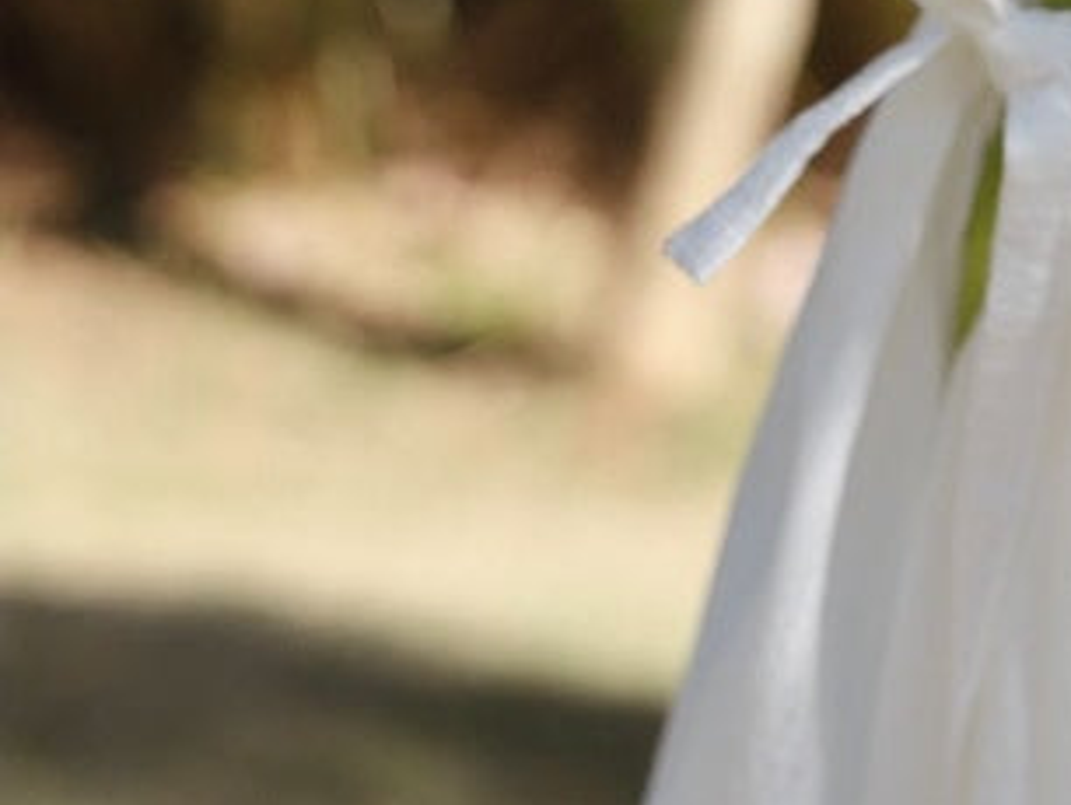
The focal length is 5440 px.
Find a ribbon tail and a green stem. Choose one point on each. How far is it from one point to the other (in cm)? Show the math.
Ribbon tail: pixel (792, 159), depth ≈ 107.1 cm
Green stem: pixel (978, 239), depth ≈ 111.1 cm
Difference across the image ≈ 4.1 cm
Depth difference = 111.1 − 107.1 = 4.0 cm
Distance = √(difference across the image² + depth difference²) = √(4.1² + 4.0²) = 5.7 cm
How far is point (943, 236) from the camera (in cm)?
111.8
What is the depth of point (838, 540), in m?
1.116
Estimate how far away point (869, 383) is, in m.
1.113
